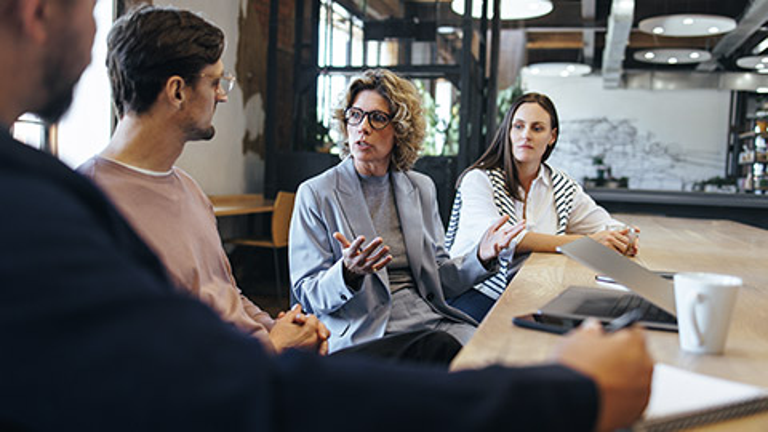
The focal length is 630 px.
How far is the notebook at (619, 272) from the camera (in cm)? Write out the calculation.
Edges: (539, 310), (677, 326)
Real size across the line of sight ≈ 23.7 cm
Size in pixels = √((677 - 539)² + (326 - 310)²) = 139 px
Distance = focal length · real size / size in pixels = 630 · 23.7 / 139 = 107.4 cm
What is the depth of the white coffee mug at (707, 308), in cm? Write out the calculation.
Edges: (707, 272), (707, 354)
Real size across the line of sight ≈ 11.0 cm
Size in pixels = 354 - 272 = 82 px
Distance = focal length · real size / size in pixels = 630 · 11.0 / 82 = 84.5 cm
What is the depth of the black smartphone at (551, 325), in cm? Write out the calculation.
Edges: (513, 317), (574, 328)
Real size across the line of sight ≈ 9.7 cm
Size in pixels = √((574 - 513)² + (328 - 317)²) = 62 px
Distance = focal length · real size / size in pixels = 630 · 9.7 / 62 = 98.6 cm
